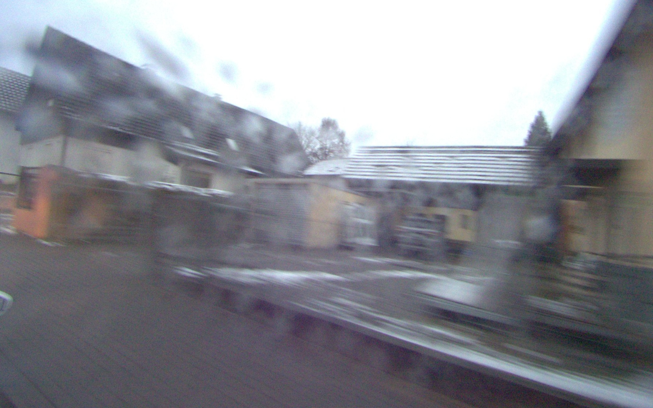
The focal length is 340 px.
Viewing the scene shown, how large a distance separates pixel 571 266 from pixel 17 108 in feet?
102

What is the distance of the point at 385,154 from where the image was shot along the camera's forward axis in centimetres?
2055

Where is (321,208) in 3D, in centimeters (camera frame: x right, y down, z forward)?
(-23, -15, 1251)

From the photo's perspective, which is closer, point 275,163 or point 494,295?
point 494,295

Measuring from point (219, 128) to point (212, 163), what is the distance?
21.6 feet

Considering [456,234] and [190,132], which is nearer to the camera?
[456,234]

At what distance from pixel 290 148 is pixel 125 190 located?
22.2m

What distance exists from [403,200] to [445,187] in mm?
2420

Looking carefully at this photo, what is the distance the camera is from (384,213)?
20.1 m

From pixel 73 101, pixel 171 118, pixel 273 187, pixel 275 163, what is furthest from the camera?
pixel 275 163

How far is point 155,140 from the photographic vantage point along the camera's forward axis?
61.1 feet

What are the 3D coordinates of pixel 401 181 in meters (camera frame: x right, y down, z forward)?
(4.00, -1.67, 18.23)

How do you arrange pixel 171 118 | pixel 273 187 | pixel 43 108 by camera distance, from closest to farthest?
pixel 273 187 → pixel 43 108 → pixel 171 118

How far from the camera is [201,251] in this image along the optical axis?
5.14 meters

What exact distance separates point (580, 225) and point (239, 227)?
13.6 metres

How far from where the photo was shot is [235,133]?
25.5 metres

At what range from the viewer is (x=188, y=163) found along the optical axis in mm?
18265

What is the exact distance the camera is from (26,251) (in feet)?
21.3

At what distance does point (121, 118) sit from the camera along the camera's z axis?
18074 mm

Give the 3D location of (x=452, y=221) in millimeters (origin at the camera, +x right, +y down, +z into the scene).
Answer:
(6855, 434, 18439)

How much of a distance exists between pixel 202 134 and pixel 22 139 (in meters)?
11.8

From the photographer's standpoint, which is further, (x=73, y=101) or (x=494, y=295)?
(x=73, y=101)

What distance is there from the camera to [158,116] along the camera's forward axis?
20.4 meters
